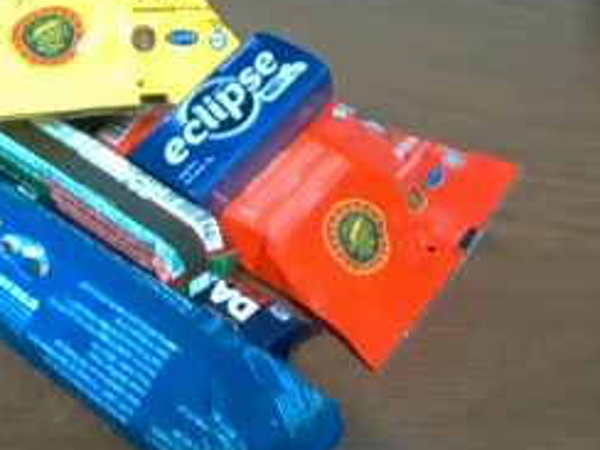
### Looking at this photo, which side of the blue gum pack holds the long blue packet @ <97, 347>, right or left?
left

### Using the usual image convention with the origin at the top-left corner, which has a greater row index: the blue gum pack or the long blue packet @ <97, 347>?
the long blue packet

### The arm sets a ruler down so it separates the blue gum pack from the long blue packet @ <97, 347>. Which side of the ruler is the blue gum pack on in the image, right or left?
right

